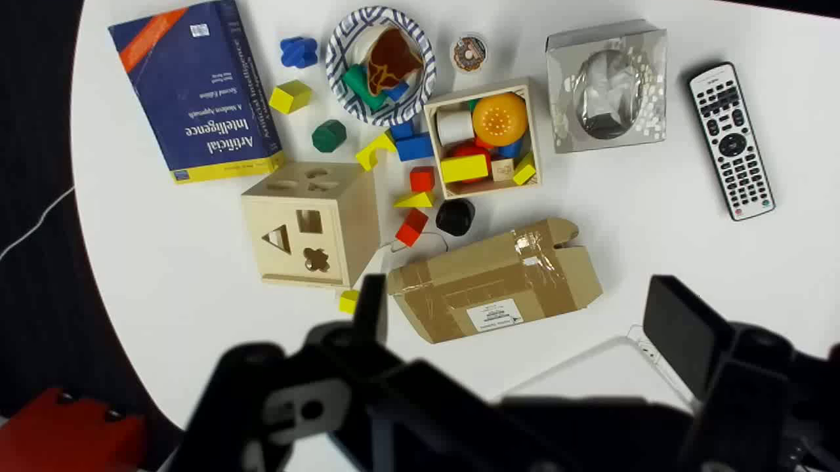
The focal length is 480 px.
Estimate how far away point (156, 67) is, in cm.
69.1
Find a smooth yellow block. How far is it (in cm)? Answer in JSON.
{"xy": [526, 169], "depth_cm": 63.2}
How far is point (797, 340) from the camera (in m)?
0.720
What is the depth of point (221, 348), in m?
1.014
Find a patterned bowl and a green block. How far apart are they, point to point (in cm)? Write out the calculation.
Patterned bowl: pixel (354, 35), depth ≈ 64.9 cm
Green block: pixel (331, 133), depth ≈ 68.8 cm
Gap across the image ≈ 13.0 cm
Depth gap = 68.8 - 64.9 = 3.9 cm
Distance = √(gap across the image² + depth gap²) = √(13.0² + 3.9²) = 13.6 cm
